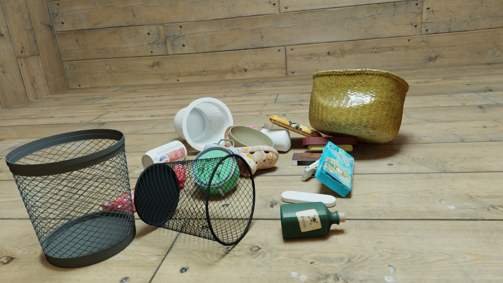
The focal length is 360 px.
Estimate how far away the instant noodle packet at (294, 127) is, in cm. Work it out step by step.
Opposite edges: (267, 116), (321, 136)
True size ~ 20.6 cm
Apparent size = sqrt((321 - 267)**2 + (136 - 116)**2) = 58 px
Distance from the camera = focal length * true size / apparent size = 360 * 20.6 / 58 = 127.9 cm
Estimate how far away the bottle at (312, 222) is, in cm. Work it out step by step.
Opposite edges: (280, 222), (345, 218)
True size ~ 13.4 cm
Apparent size = sqrt((345 - 280)**2 + (222 - 218)**2) = 65 px
Distance from the camera = focal length * true size / apparent size = 360 * 13.4 / 65 = 74.2 cm
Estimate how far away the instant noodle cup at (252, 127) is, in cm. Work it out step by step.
Opposite edges: (234, 143), (256, 127)
True size ~ 9.9 cm
Apparent size = sqrt((256 - 234)**2 + (143 - 127)**2) = 27 px
Distance from the camera = focal length * true size / apparent size = 360 * 9.9 / 27 = 132.0 cm
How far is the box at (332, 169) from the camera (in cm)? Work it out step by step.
Opposite edges: (318, 160), (352, 183)
True size ~ 11.2 cm
Apparent size = sqrt((352 - 318)**2 + (183 - 160)**2) = 41 px
Distance from the camera = focal length * true size / apparent size = 360 * 11.2 / 41 = 98.3 cm
